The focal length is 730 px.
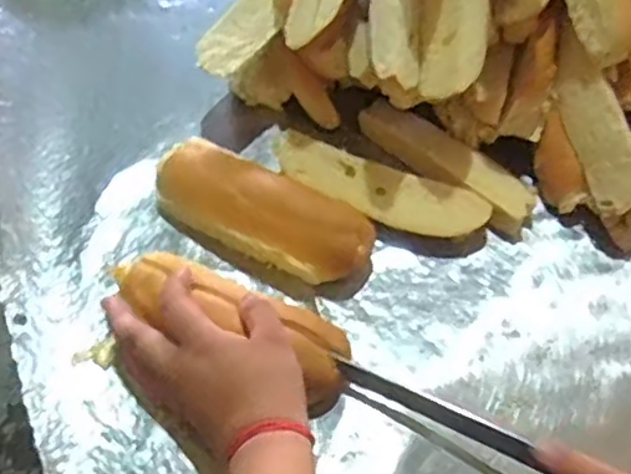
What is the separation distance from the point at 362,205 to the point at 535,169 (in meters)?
0.134

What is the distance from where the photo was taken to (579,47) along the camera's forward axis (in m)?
0.503

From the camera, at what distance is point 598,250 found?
51.2cm

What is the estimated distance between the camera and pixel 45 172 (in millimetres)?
544

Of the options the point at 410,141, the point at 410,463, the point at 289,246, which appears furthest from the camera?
the point at 410,141

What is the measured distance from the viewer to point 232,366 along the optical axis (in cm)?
40.5

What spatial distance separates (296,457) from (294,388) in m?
0.051

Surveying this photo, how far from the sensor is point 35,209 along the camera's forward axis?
52.5 centimetres

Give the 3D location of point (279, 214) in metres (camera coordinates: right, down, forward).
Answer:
(-0.023, -0.014, 0.486)

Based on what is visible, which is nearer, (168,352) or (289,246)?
(168,352)

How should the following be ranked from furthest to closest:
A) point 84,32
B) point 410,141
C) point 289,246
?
point 84,32 → point 410,141 → point 289,246

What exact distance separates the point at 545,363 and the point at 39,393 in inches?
12.58

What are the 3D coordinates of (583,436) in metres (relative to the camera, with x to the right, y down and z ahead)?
(0.167, 0.124, 0.437)

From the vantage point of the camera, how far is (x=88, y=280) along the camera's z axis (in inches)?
19.86

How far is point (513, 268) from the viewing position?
507 millimetres

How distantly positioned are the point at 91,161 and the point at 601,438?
1.325 feet

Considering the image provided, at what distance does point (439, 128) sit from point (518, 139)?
5.9 centimetres

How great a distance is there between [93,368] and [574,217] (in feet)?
1.134

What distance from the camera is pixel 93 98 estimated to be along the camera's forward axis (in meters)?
0.587

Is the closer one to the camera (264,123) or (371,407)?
(371,407)

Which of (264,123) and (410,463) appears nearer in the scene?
(410,463)

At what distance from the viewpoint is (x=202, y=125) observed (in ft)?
1.871

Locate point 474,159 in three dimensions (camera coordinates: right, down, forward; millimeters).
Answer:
(118, -56, 538)
